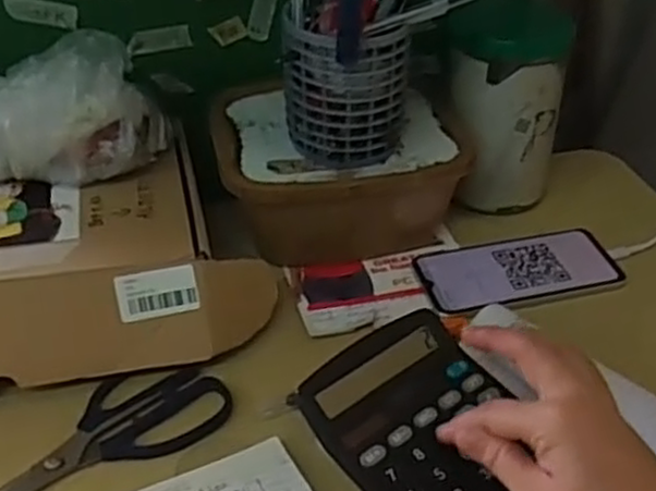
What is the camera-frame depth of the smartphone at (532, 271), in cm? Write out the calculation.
Edge pixels: (423, 289), (609, 255)
Real size across the line of sight ≈ 15.2 cm
Apparent size = √((609 - 423)² + (289 - 255)²) = 189 px
Focal length ≈ 790 px
Depth = focal length · real size / apparent size = 790 · 15.2 / 189 = 63.5 cm
